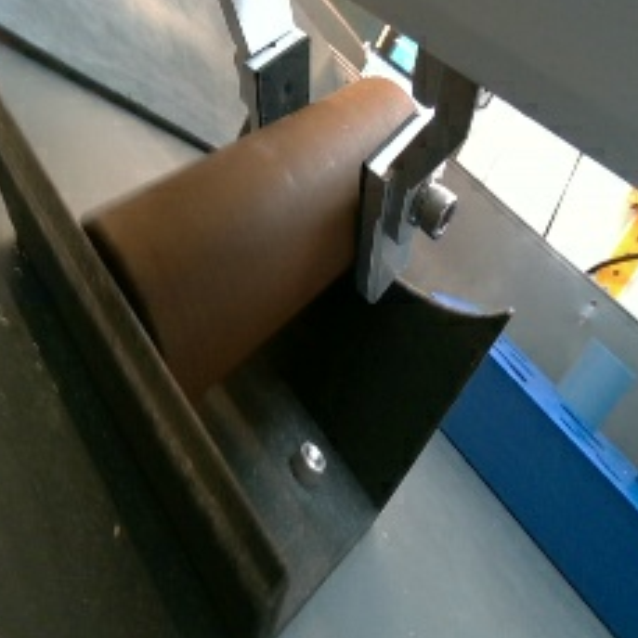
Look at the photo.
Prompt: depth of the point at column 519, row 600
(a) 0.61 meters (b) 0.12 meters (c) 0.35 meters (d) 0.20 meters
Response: d

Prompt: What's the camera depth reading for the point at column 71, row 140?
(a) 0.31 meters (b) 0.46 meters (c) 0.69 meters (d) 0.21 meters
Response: d

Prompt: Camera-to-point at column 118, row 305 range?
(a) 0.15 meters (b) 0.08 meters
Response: b

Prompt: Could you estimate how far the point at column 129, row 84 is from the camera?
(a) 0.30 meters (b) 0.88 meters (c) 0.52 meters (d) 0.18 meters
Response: a

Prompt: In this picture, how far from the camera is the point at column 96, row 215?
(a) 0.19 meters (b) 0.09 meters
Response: b

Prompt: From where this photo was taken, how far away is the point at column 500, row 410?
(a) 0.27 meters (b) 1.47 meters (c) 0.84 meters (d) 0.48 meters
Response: a

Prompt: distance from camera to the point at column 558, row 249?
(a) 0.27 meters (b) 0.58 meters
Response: b

